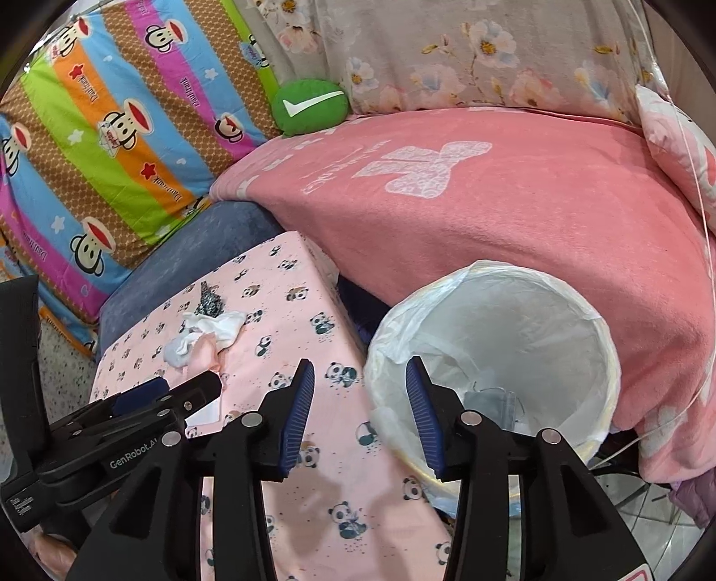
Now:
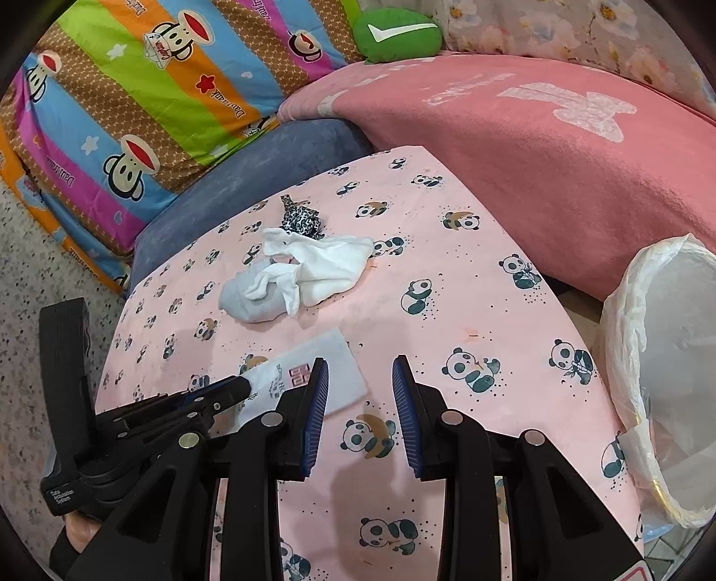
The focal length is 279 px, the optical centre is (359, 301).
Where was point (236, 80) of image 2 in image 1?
[173, 167]
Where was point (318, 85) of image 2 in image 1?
[240, 166]
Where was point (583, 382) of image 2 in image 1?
[345, 386]
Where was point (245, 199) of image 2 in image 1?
[183, 279]
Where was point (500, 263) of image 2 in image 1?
[311, 319]
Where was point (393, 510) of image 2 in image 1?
hidden
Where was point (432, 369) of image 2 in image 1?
[264, 385]
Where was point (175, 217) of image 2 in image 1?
[131, 293]
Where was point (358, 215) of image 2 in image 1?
[243, 295]
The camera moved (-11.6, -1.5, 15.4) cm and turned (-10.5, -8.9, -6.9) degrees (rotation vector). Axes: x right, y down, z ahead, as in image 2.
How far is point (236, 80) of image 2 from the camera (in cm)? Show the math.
In image 1: (173, 167)
Lens distortion: too large to triangulate
Estimated depth ≈ 61.8 cm
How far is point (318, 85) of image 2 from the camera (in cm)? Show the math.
In image 1: (240, 166)
Lens distortion: too large to triangulate
Estimated depth ≈ 73.7 cm
